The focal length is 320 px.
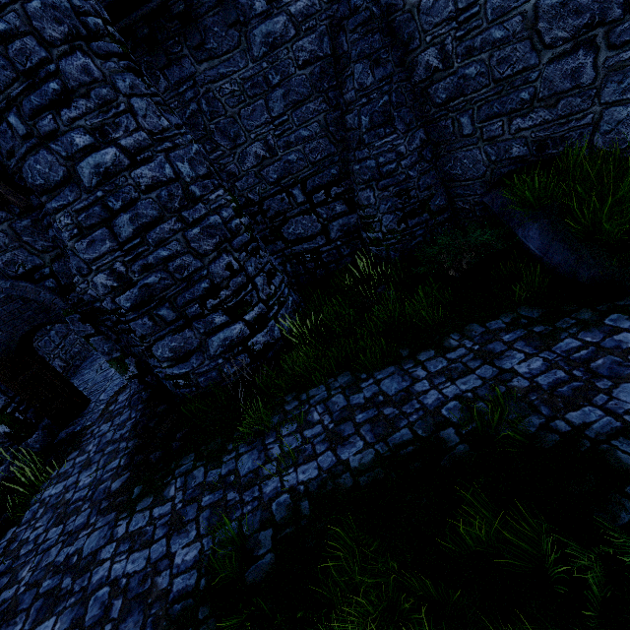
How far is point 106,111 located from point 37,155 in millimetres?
1472

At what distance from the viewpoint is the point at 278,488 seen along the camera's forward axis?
4.67m

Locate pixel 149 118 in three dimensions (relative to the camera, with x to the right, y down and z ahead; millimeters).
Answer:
(-3227, -3821, 6129)

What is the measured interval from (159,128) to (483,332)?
7307 mm

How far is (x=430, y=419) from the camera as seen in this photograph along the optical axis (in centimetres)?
454

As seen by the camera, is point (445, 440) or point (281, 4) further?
point (281, 4)

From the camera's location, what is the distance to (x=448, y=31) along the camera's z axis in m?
6.57

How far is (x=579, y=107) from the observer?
19.7 feet

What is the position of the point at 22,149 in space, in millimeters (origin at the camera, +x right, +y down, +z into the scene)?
(-5317, -3011, 5719)

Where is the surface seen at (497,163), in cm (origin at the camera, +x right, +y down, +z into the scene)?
(434, -359, 748)

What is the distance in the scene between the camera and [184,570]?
4227 mm

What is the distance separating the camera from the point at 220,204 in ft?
23.0

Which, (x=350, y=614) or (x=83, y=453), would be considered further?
(x=83, y=453)

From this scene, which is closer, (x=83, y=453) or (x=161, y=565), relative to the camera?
(x=161, y=565)

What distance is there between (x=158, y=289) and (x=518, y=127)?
852cm

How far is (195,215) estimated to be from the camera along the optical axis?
21.7 ft

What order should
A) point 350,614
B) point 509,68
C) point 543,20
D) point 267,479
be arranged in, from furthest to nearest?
point 509,68 → point 543,20 → point 267,479 → point 350,614

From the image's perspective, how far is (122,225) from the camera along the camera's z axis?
616 cm

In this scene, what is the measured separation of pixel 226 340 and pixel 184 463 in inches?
106

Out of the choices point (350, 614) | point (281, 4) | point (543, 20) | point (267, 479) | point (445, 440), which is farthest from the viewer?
point (281, 4)

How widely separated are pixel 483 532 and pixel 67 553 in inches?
252

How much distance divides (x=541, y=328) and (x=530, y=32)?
550 centimetres

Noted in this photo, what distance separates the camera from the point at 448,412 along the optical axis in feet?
14.8
